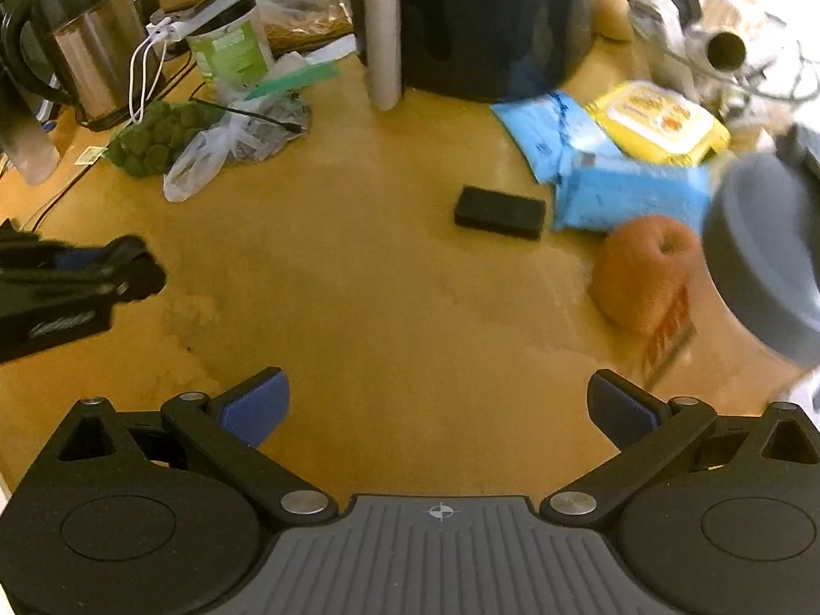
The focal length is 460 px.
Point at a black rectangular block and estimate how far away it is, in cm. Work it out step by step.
Pixel: (499, 212)
Edges: (455, 204), (545, 222)
Apparent span = sqrt((545 - 455)^2 + (222 - 204)^2) = 92 px
True span ≈ 7.1 cm
Depth = focal length * true span / apparent span = 460 * 7.1 / 92 = 35.5 cm
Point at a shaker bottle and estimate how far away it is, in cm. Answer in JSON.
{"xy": [806, 278], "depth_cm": 10.9}
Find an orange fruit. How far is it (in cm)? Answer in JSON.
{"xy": [641, 265], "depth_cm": 25.8}
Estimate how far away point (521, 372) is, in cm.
28.7
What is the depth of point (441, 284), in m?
0.330
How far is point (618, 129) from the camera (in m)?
0.379
